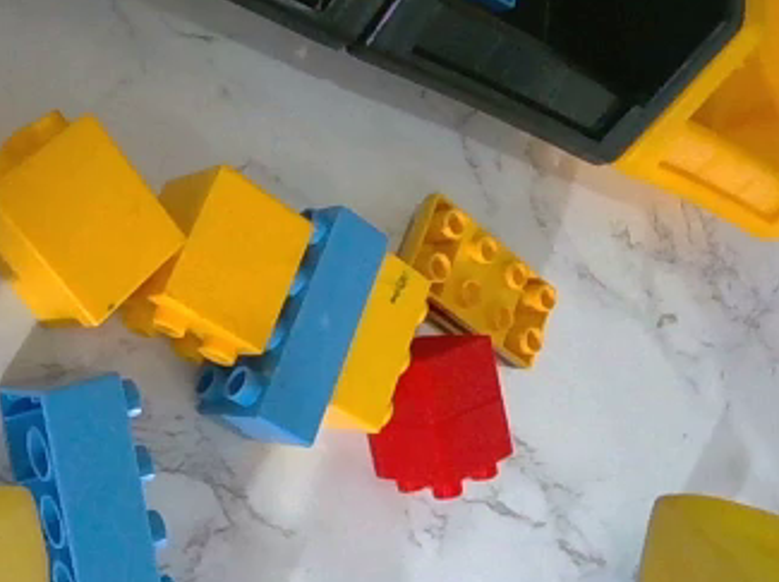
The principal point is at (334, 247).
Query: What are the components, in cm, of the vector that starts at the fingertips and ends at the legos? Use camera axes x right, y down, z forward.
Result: (-2.7, -2.5, 13.9)
